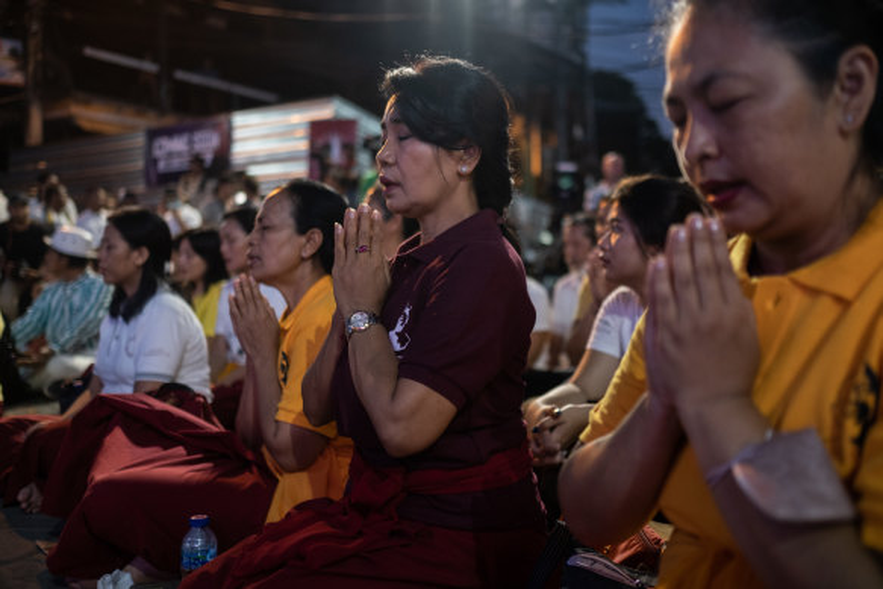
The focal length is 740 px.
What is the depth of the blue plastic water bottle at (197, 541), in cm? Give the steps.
Edges: (194, 514), (194, 570)
Actual span: about 20.6 cm
Span in pixels = 570 - 514 = 56 px
Distance = focal length * actual span / span in pixels = 740 * 20.6 / 56 = 272.2 cm
